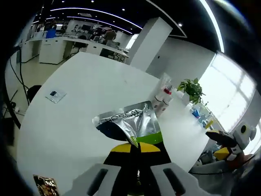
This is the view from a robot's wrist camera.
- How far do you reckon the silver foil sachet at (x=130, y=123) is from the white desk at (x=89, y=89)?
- 28 centimeters.
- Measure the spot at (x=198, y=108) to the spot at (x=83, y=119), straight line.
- 119 centimeters.
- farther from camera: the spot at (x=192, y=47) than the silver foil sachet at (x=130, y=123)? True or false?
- True.
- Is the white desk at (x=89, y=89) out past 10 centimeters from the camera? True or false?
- True.
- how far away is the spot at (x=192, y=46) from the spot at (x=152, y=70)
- 199 centimeters.
